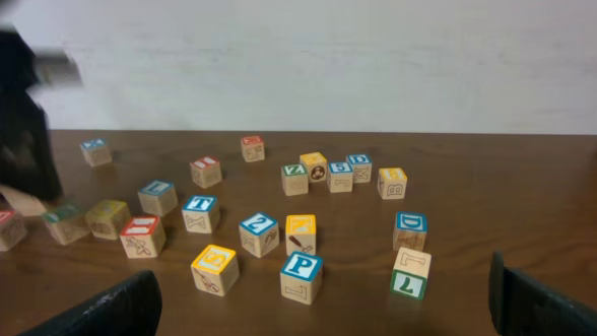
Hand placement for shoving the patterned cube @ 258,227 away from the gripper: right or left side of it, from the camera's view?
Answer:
right
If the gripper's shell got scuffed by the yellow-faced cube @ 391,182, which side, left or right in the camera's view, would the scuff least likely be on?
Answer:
left
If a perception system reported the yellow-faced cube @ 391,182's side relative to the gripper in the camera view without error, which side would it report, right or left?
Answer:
right
